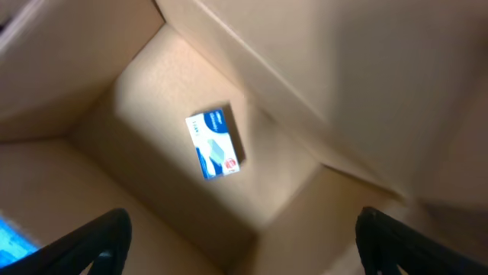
check: width of the small blue-white box < 0.02 m?
No
Report the depth value at the small blue-white box. [meters]
The small blue-white box appears at a camera distance of 0.204 m.
Tell me the actual length of the small blue-white box. [meters]
The real-world length of the small blue-white box comes to approximately 0.054 m.
